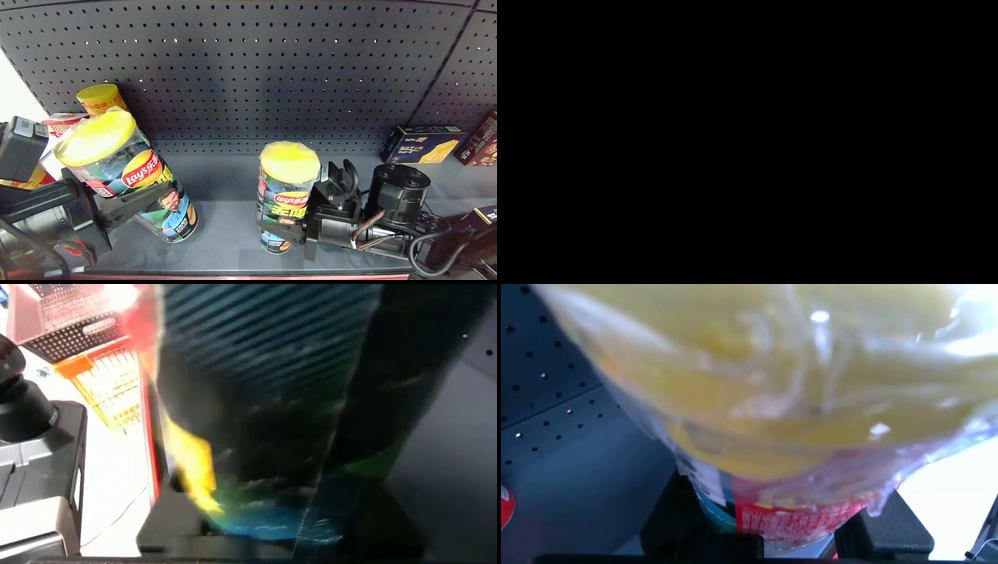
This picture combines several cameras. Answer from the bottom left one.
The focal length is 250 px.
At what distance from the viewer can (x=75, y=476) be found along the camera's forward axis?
0.376 metres

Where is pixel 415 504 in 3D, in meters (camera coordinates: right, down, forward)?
(0.125, 0.060, 0.187)

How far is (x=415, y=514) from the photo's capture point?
0.602 feet

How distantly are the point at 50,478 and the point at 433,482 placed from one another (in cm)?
45.9

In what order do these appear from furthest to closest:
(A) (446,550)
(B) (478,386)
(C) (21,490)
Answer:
(C) (21,490), (B) (478,386), (A) (446,550)

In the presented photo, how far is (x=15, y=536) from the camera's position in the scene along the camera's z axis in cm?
30.0

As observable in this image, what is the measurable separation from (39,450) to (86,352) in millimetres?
349

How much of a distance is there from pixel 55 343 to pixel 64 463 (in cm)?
38.0

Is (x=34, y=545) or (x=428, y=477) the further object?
(x=34, y=545)

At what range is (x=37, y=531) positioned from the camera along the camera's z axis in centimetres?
30.6

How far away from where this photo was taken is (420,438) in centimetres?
22.2

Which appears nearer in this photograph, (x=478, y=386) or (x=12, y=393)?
(x=478, y=386)

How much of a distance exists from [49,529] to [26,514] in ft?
0.139

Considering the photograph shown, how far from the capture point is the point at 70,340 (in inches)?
24.38

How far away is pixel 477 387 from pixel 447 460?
88 millimetres

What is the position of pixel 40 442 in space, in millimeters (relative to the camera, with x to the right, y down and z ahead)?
(-322, 31, 398)

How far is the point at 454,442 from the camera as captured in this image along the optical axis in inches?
8.34

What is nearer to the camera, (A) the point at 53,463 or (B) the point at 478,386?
(B) the point at 478,386

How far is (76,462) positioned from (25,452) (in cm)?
7.8

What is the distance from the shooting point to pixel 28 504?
331 millimetres

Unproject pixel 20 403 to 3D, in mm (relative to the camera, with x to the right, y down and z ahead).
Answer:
(-333, -29, 378)

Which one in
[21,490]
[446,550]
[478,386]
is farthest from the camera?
[21,490]

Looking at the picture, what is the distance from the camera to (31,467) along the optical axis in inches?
14.96
